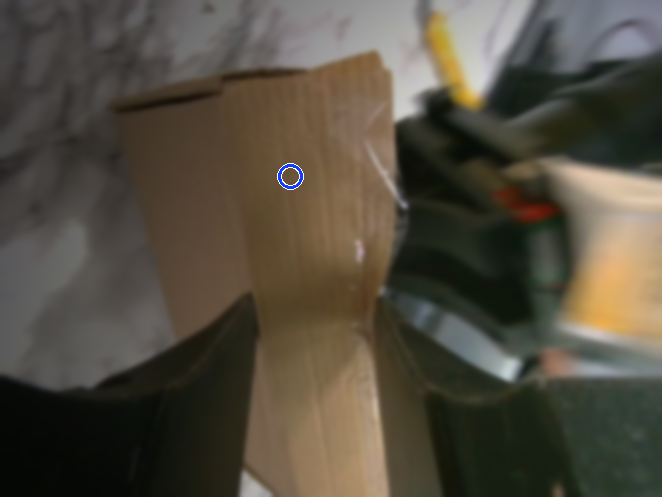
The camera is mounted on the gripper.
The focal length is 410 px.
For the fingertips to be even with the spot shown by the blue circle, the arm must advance 11 millimetres.
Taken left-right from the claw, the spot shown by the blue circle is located 6 millimetres to the left.
